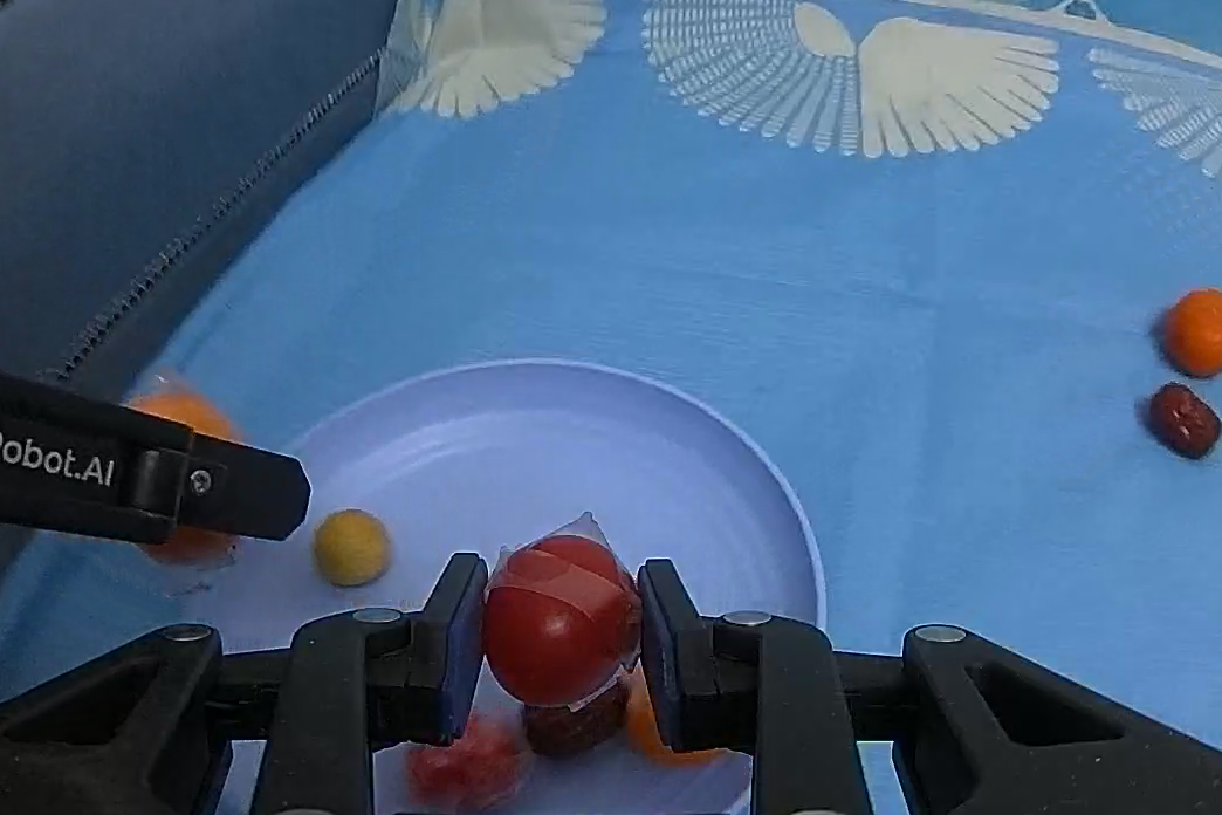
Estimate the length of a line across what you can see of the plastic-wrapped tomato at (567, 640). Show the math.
Actual size ≈ 2.5 cm
Edge pixels: (522, 549), (594, 693)
Apparent size = sqrt((594 - 522)^2 + (693 - 549)^2) = 161 px
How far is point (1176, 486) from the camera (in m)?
0.266
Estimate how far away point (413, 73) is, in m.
0.570
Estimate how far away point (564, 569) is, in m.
0.130
